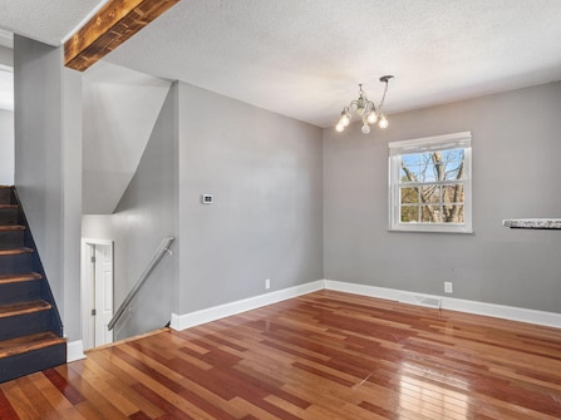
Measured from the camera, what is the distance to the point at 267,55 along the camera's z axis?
3.06 m

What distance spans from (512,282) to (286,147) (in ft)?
10.2

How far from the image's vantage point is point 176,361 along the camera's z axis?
2744mm

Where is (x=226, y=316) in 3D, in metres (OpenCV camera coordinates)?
(-0.64, 1.24, 3.98)

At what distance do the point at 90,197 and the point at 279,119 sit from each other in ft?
9.08

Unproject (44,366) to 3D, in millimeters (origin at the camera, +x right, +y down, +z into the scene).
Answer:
(-1807, 1200, 2452)

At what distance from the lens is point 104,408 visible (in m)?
2.03

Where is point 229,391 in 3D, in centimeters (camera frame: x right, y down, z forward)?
(-36, 124, 232)

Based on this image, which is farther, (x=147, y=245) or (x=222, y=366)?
(x=147, y=245)

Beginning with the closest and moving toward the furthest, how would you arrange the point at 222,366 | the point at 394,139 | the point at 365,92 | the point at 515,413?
the point at 515,413
the point at 222,366
the point at 365,92
the point at 394,139

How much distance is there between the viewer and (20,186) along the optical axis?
3.37 m

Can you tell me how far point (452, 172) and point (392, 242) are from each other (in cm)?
115

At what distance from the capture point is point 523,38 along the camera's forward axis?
2.97 metres

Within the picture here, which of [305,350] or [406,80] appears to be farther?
[406,80]

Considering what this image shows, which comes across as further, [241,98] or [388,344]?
[241,98]

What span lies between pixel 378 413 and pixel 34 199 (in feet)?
11.0

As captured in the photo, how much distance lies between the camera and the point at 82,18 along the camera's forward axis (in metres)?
2.38

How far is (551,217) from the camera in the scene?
13.2ft

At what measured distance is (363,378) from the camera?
103 inches

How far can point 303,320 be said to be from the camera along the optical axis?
13.0 ft

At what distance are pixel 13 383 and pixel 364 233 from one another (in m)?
4.35

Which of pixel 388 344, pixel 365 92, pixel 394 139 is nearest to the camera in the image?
pixel 388 344

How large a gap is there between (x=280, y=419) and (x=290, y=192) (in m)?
3.33
